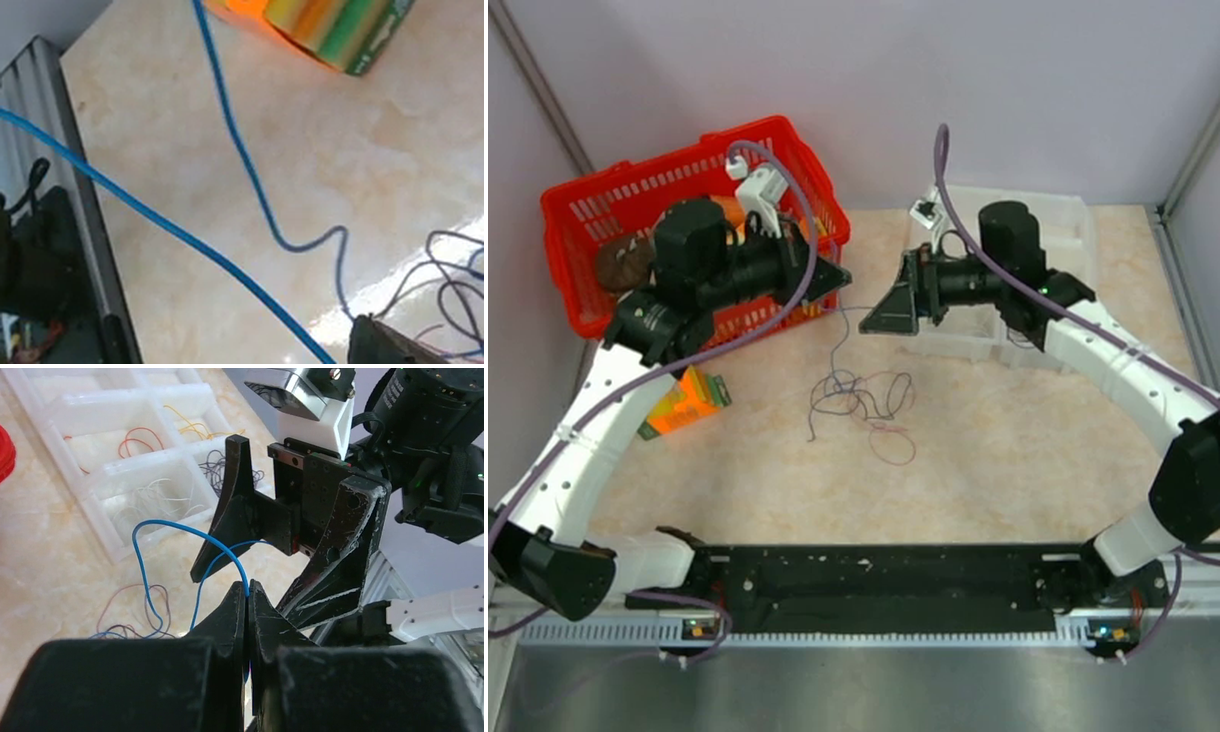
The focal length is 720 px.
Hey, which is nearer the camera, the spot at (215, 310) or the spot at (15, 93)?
the spot at (215, 310)
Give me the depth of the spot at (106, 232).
about 0.605 m
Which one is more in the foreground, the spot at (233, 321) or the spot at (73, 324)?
the spot at (233, 321)
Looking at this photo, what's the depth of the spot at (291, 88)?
about 0.529 m
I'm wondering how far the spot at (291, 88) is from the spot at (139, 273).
about 0.185 m
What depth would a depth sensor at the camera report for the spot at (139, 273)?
about 0.559 m
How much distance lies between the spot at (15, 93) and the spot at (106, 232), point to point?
about 0.246 m
